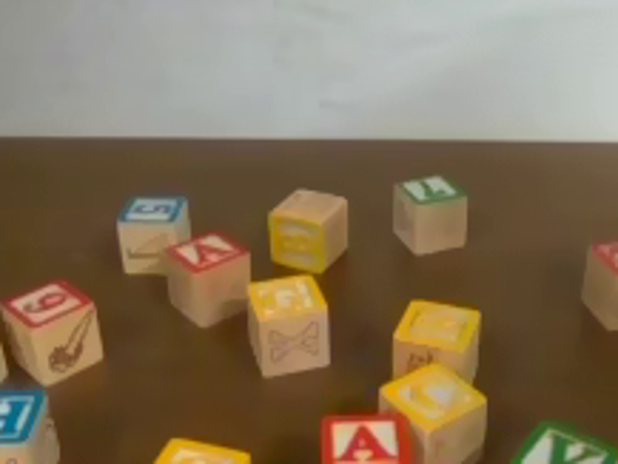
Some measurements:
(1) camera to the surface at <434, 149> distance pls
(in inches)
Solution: 24.1 in.
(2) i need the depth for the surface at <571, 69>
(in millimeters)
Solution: 588 mm.
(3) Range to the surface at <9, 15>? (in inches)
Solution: 23.8 in.
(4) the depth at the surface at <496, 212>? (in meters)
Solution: 0.530 m.
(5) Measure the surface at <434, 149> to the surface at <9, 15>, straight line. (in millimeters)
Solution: 285 mm.
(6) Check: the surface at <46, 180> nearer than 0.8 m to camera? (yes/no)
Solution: Yes.
